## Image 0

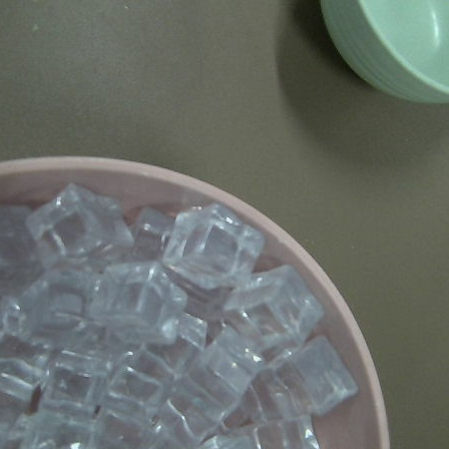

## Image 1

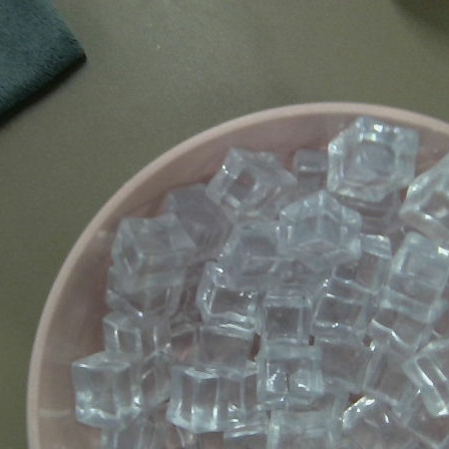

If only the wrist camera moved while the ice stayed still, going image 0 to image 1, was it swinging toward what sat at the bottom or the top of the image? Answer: The bottom
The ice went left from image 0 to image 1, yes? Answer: No
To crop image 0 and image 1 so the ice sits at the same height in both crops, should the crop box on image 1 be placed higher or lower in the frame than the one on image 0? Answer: Higher
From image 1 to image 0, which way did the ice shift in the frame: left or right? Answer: Left
